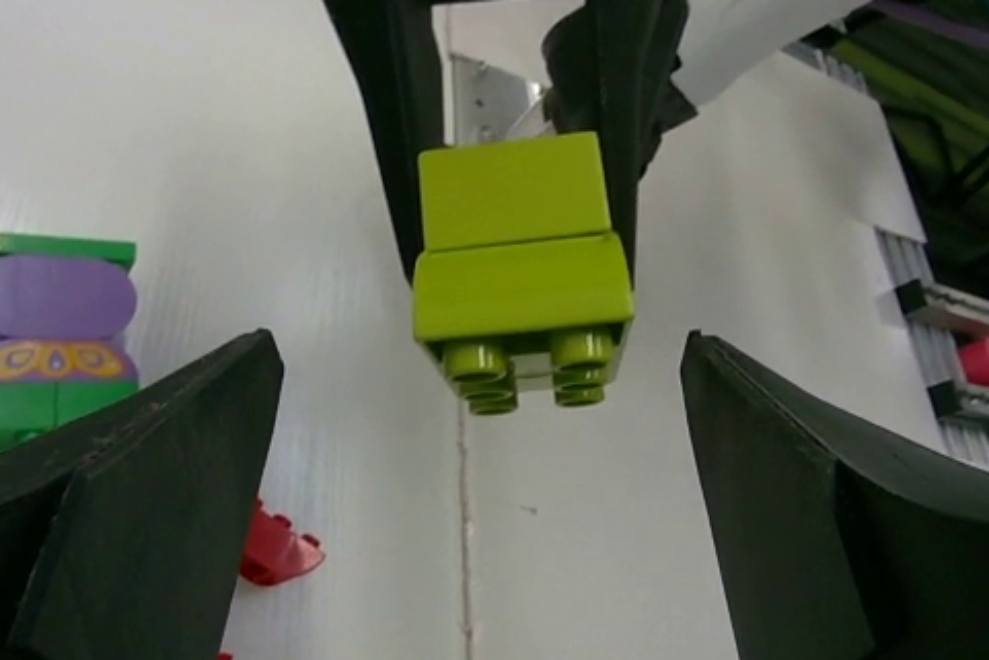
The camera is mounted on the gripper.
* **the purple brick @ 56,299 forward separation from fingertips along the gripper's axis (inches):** 4.9
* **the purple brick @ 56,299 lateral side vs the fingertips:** left
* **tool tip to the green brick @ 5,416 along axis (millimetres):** 72
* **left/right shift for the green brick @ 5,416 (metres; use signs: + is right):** -0.191
